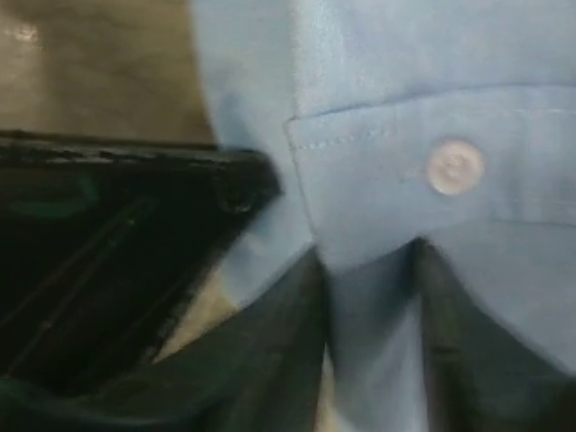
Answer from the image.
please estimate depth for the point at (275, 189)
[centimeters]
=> I'd estimate 18.4 cm.
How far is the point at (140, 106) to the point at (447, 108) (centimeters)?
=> Roughly 9.5 cm.
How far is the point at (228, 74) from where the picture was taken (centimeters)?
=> Estimated at 17.4 cm.
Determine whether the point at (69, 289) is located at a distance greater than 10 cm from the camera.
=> yep
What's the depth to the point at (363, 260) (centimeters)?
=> Close to 14.3 cm.
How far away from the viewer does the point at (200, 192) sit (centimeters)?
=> The camera is 16.9 cm from the point at (200, 192).
